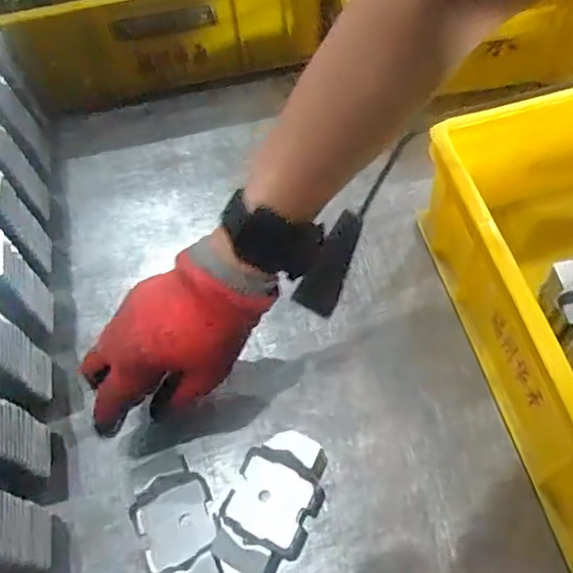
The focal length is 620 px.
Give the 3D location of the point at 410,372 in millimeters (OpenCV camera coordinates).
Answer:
(98, 64, 492)

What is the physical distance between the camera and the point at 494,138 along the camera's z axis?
0.456 metres

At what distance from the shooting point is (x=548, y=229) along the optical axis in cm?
53.1

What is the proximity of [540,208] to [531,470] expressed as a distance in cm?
22.9

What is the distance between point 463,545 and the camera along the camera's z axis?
17.13 inches

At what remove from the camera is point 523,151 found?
1.572 ft

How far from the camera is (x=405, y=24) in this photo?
0.985 feet

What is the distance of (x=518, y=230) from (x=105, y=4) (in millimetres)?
423

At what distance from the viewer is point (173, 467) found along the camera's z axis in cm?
46.8

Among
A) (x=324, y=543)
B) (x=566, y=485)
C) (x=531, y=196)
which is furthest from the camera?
(x=531, y=196)

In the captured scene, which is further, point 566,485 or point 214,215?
point 214,215

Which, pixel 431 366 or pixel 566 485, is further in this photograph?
pixel 431 366

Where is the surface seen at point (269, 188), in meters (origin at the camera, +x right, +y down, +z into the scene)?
(-0.010, -0.060, 0.365)

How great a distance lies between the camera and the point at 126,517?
1.494ft

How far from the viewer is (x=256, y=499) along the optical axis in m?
0.440

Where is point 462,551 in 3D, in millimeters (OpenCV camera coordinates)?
(118, 173, 434)

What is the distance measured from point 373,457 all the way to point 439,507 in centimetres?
5.4

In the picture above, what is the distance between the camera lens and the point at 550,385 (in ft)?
1.259

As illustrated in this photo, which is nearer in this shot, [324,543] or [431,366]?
[324,543]

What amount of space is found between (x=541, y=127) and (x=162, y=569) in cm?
41.7

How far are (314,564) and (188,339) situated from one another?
0.180m

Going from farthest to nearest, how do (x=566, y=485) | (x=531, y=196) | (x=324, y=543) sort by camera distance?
(x=531, y=196) → (x=324, y=543) → (x=566, y=485)

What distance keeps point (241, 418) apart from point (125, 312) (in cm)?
13.2
